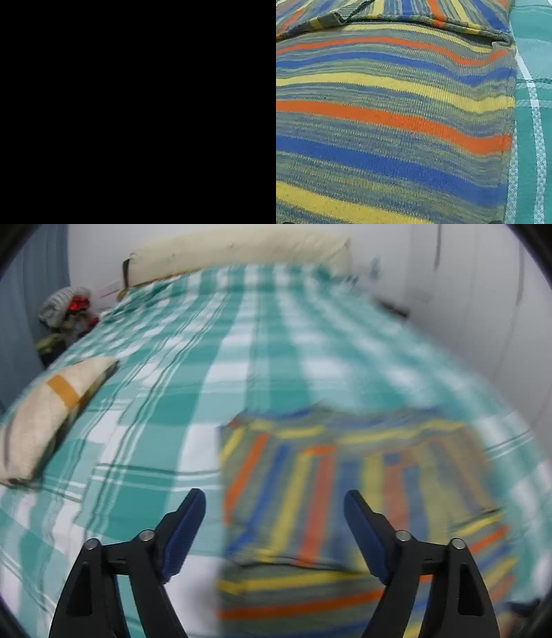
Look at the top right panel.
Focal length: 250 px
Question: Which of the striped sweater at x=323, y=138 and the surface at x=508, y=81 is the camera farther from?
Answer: The surface at x=508, y=81.

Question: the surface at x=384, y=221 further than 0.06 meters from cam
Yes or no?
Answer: Yes.

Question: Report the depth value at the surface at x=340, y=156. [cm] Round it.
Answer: 12 centimeters.

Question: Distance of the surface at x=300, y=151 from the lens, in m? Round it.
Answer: 0.13 meters.

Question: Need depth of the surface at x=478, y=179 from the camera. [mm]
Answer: 115 millimeters.

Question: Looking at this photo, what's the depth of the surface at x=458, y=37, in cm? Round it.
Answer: 22 centimeters.

